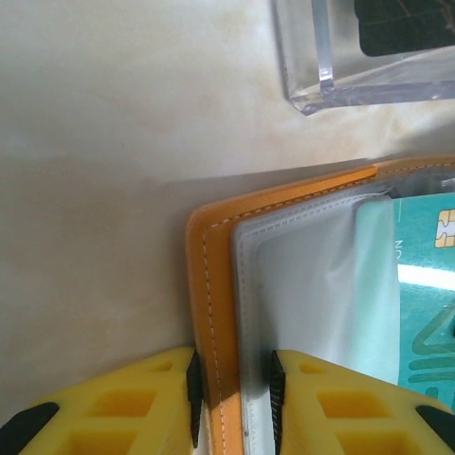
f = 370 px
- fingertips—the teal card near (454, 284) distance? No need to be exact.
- Something like 7 cm.
